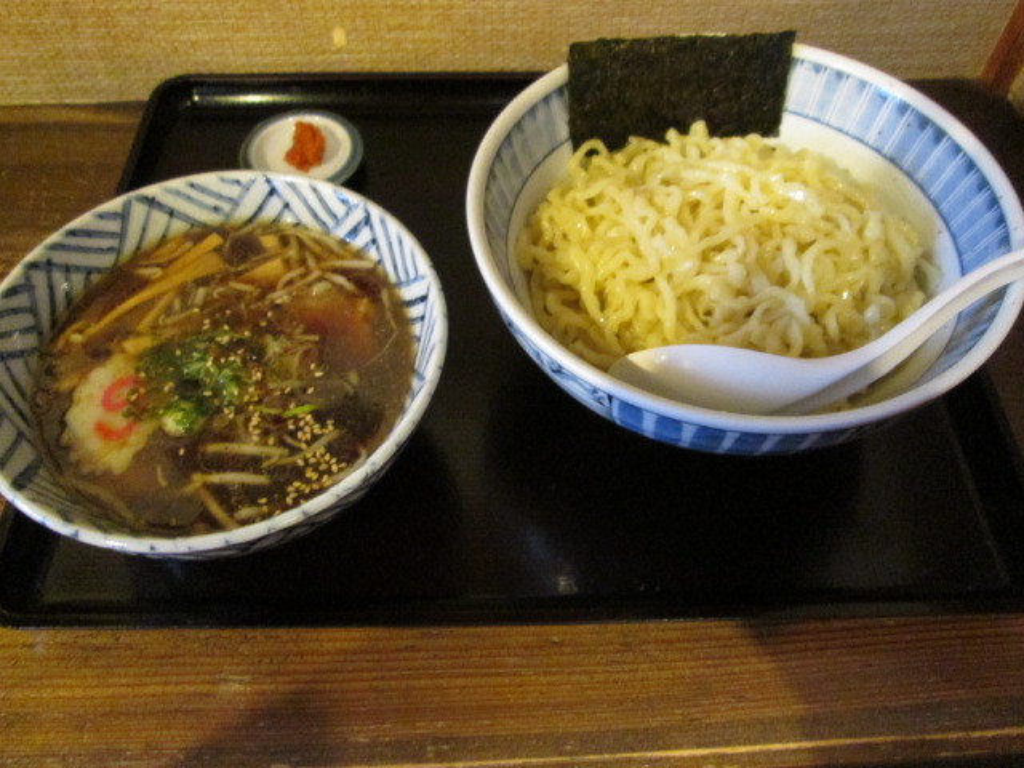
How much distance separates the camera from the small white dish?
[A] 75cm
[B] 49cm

[B] 49cm

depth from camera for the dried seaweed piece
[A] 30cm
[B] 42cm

[B] 42cm

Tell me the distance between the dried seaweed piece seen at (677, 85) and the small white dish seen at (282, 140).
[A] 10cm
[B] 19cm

[B] 19cm

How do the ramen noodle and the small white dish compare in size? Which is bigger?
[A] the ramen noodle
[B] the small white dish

[A] the ramen noodle

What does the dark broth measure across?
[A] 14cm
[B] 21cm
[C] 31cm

[A] 14cm

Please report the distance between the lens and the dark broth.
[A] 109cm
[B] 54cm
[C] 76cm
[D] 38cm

[D] 38cm

